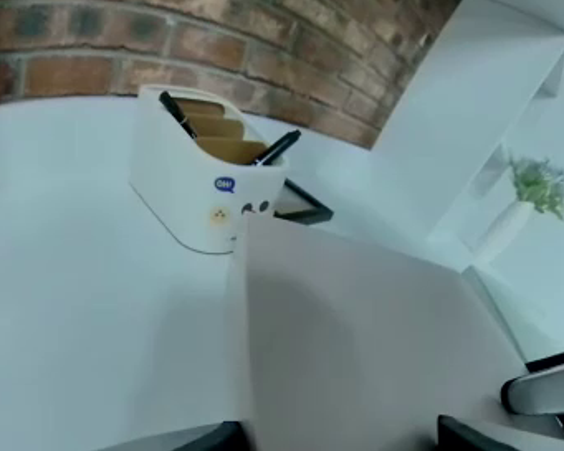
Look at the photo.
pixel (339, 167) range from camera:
540 millimetres
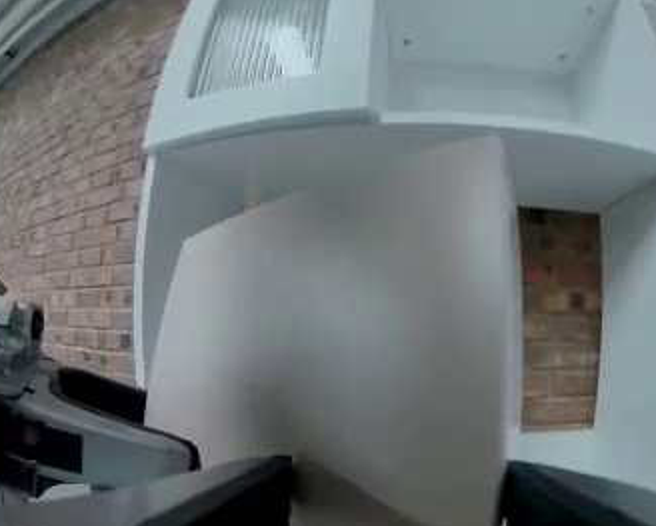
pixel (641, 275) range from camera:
305 millimetres
